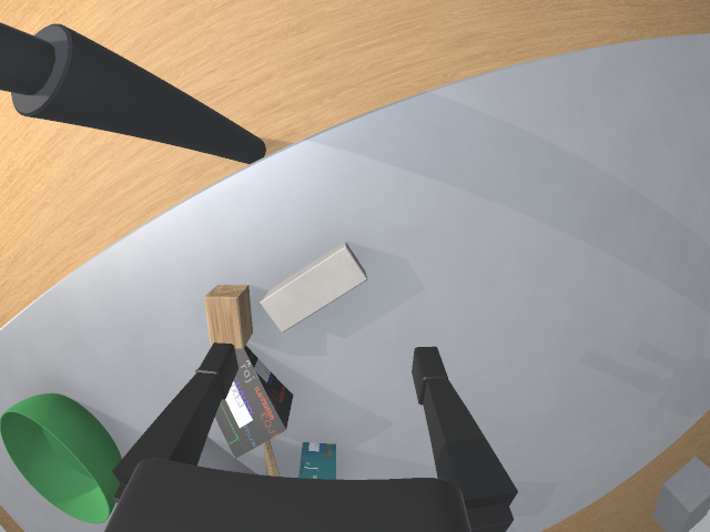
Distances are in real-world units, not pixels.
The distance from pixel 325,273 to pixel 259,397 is 109 millimeters.
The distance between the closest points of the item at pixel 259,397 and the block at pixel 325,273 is 41 millimeters.
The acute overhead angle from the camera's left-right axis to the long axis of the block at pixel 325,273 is 33 deg.
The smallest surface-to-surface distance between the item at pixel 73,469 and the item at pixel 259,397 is 150 millimeters.
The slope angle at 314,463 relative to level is 90 deg.
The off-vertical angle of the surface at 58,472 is 17 deg.
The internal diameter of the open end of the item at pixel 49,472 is 157 millimeters.
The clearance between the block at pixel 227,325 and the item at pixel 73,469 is 194 millimeters.
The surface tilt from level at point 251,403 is 35 deg.
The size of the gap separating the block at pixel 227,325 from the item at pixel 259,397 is 5 millimeters.
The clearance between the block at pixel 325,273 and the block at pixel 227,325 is 13 millimeters.
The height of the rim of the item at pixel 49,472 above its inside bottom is 61 millimeters.
